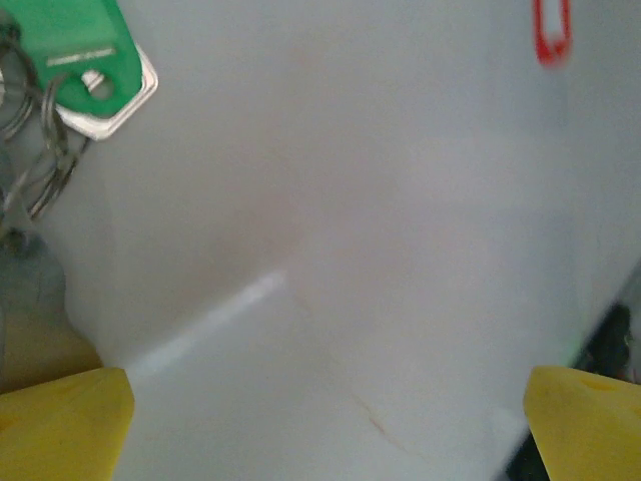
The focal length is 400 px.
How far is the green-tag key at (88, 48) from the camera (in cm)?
8.2
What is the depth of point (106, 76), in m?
0.08
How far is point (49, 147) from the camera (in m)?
0.08
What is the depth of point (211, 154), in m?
0.10
